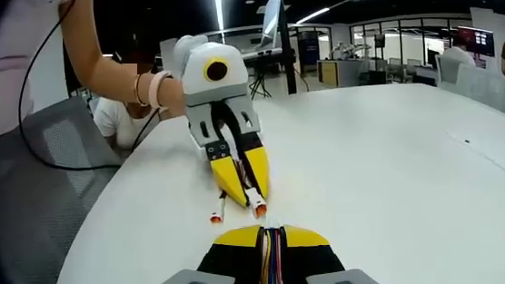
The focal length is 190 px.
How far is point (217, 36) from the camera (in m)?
4.93
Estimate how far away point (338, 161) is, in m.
0.22
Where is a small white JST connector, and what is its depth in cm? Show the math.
Location: (257, 203)
Opposite edges: (252, 188), (261, 216)
Apparent span = sqrt((261 - 252)^2 + (216 - 188)^2) = 29 px
True span ≈ 2.6 cm
Distance = focal length * true span / apparent span = 190 * 2.6 / 29 = 17.0 cm
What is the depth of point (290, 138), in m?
0.30
